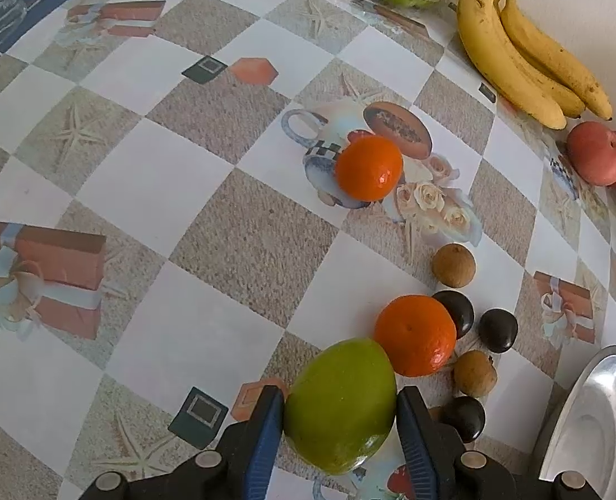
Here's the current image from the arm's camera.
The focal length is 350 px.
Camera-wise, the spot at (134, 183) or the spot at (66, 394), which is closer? the spot at (66, 394)
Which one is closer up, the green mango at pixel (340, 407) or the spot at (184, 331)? the green mango at pixel (340, 407)
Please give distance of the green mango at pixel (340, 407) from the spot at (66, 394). around 0.128 m
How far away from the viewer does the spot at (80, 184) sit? around 0.154 m
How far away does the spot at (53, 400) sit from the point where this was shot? around 0.119 m
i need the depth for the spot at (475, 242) around 0.210 m
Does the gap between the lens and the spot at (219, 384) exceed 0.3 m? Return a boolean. false
